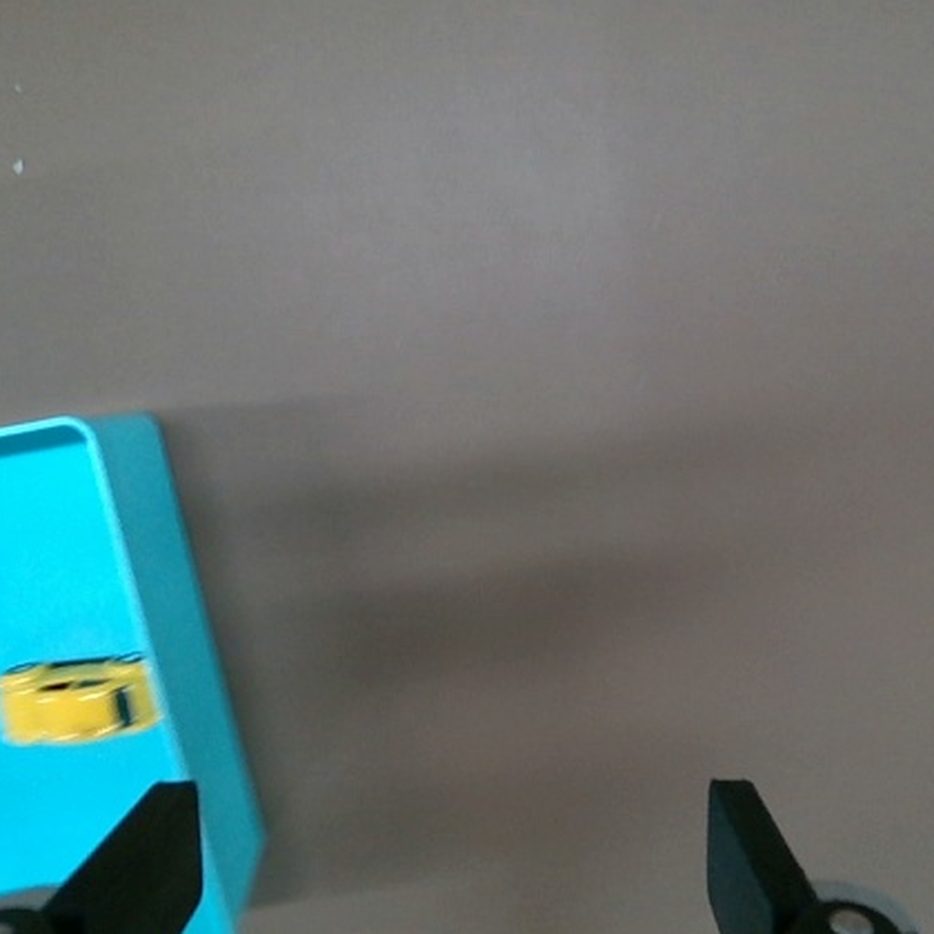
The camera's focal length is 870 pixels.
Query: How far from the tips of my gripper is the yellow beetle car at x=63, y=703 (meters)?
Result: 0.415 m
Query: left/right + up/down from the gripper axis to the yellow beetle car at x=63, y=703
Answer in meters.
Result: left: 0.247 m, then down: 0.100 m
